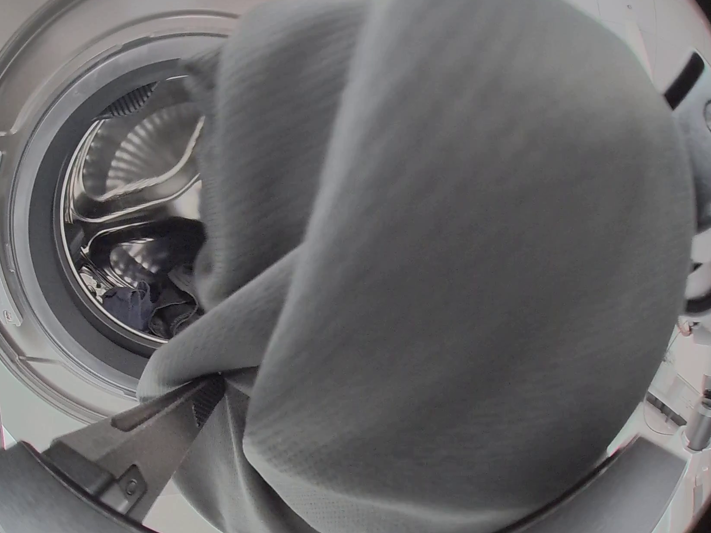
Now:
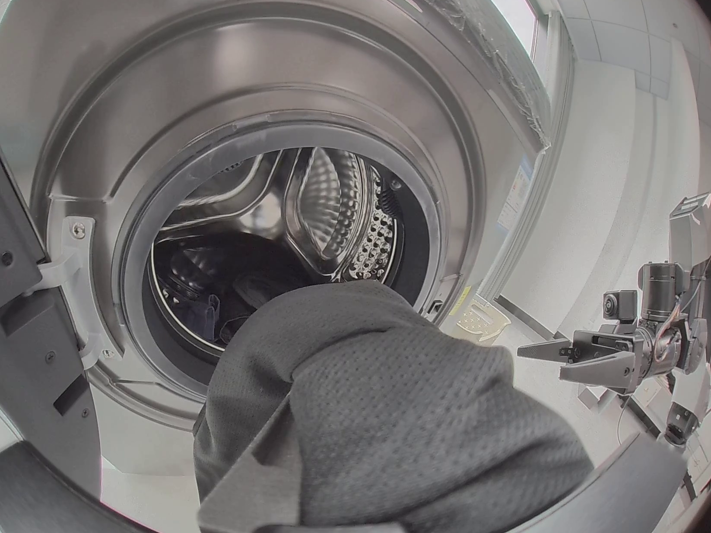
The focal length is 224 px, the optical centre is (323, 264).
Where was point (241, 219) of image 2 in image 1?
[183, 203]
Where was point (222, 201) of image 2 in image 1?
[162, 183]
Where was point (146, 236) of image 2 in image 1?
[34, 159]
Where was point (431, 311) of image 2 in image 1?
hidden
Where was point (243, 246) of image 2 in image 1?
[185, 234]
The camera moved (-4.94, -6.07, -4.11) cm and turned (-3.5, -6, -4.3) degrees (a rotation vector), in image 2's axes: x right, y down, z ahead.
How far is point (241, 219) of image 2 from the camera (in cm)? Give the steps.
Match in image 1: (183, 203)
Lens distortion: too large to triangulate
Depth by eye ≈ 40.9 cm
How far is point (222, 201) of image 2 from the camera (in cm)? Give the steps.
Match in image 1: (162, 183)
Lens distortion: too large to triangulate
Depth by eye ≈ 37.7 cm
